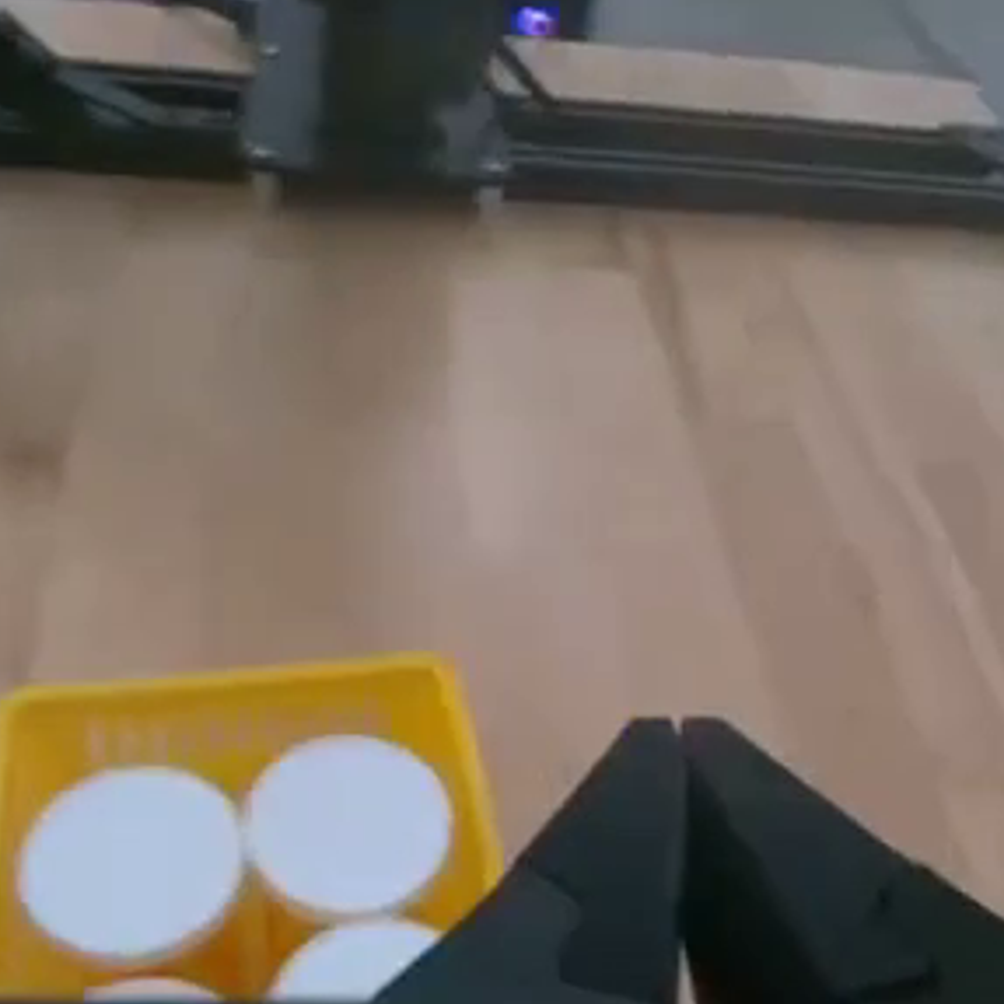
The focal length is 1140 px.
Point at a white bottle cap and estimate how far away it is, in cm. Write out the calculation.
Pixel: (344, 802)
Endpoints: (246, 827), (449, 827)
Size in the image = 449 − 246 = 203 px
Actual size ≈ 4.4 cm
Depth = focal length × actual size ÷ size in the image = 1140 × 4.4 ÷ 203 = 24.7 cm
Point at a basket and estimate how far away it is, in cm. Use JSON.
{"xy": [215, 725], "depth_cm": 28.8}
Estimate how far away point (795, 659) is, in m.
0.389
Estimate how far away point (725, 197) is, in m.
0.578
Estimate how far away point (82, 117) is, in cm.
50.4
